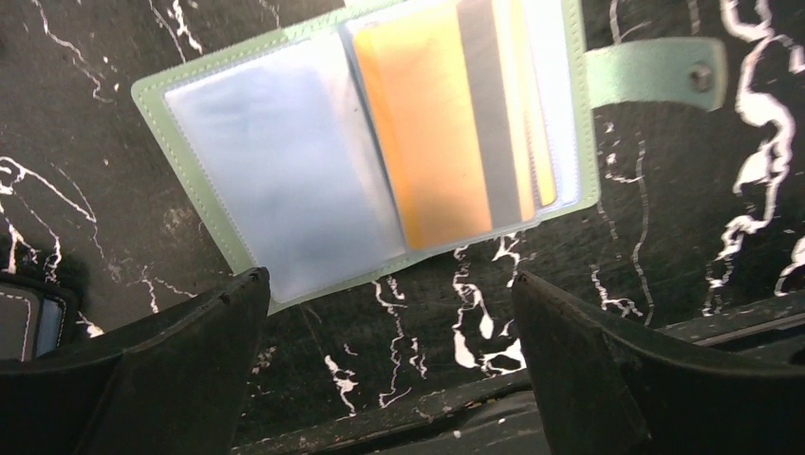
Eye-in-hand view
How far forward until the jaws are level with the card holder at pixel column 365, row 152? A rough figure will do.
4 centimetres
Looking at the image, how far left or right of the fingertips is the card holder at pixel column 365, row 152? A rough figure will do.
1 centimetre to the left
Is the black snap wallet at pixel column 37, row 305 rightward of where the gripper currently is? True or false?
false
